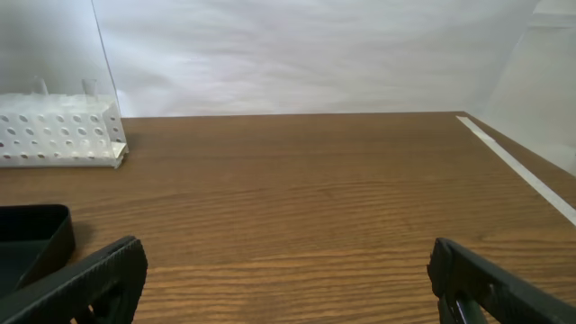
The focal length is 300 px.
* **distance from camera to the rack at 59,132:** 0.403 meters
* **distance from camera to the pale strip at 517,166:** 0.505 meters
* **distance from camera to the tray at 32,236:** 0.310 meters
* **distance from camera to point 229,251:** 0.318 meters
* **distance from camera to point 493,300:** 0.069 meters
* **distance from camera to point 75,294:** 0.070 meters
